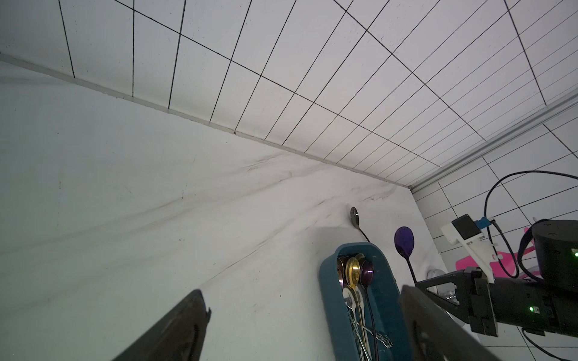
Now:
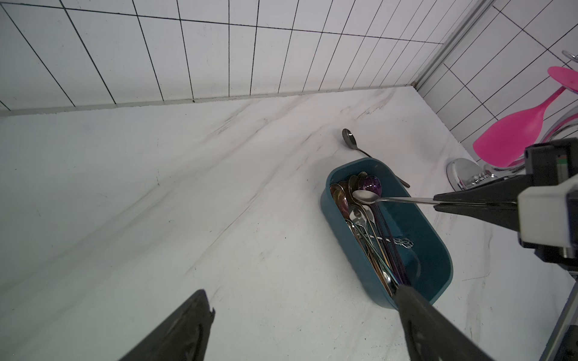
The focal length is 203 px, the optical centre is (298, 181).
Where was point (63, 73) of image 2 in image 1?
[144, 71]
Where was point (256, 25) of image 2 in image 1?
[313, 101]
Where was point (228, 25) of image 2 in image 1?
[294, 93]
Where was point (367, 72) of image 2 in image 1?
[379, 165]
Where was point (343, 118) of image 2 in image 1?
[352, 196]
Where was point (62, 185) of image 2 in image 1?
[94, 165]
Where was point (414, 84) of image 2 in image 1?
[410, 187]
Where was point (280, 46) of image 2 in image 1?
[324, 121]
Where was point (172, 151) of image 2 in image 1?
[203, 170]
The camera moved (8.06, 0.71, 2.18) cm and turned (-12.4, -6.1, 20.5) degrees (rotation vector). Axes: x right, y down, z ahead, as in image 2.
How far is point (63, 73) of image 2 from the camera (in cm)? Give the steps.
Match in image 1: (144, 71)
Lens distortion: small, but non-square pixels can throw off triangulation
Depth by eye ≈ 31.0 cm
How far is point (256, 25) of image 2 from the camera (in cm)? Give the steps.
Match in image 1: (313, 101)
Lens distortion: small, but non-square pixels can throw off triangulation
Depth by eye ≈ 37.7 cm
